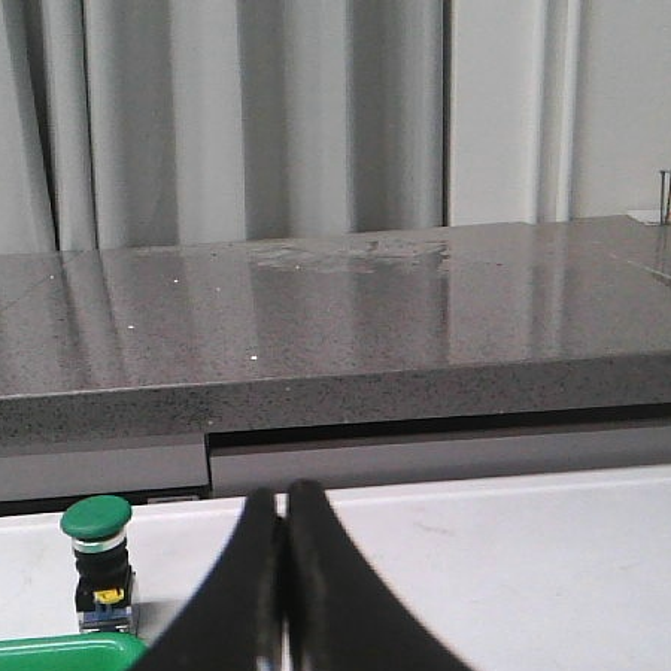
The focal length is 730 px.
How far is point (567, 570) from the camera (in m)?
0.454
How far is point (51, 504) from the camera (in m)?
0.568
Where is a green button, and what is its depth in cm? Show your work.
Position in the image: (97, 518)
Edge pixels: (60, 525), (130, 511)
Size in the image = sqrt((130 - 60)**2 + (525 - 511)**2) = 71 px
Actual size ~ 3.7 cm
Distance = focal length * actual size / size in the image = 730 * 3.7 / 71 = 38.0 cm
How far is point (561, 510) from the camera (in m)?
0.518
